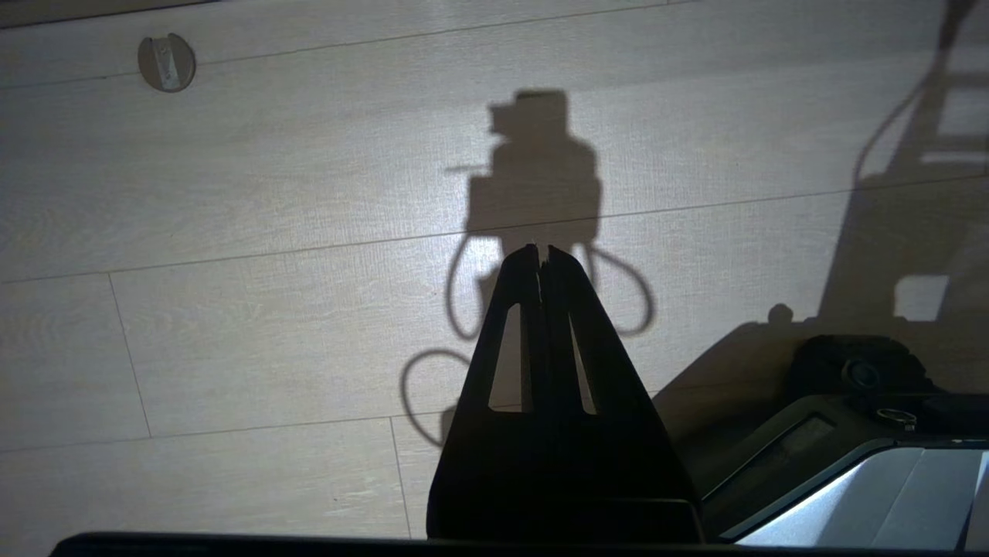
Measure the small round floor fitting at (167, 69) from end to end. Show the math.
Physical span ≈ 5.3 cm
Opposite edges: (162, 37), (171, 92)
Span in the image = √((171 - 162)² + (92 - 37)²) = 56 px
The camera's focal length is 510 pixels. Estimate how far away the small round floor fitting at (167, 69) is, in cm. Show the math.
Depth = focal length · physical span / span in the image = 510 · 5.3 / 56 = 48.3 cm
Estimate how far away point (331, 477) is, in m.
0.60
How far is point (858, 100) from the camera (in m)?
0.49
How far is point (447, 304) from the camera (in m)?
0.55
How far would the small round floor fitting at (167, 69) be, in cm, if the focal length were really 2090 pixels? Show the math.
Depth = focal length · physical span / span in the image = 2090 · 5.3 / 56 = 197.8 cm
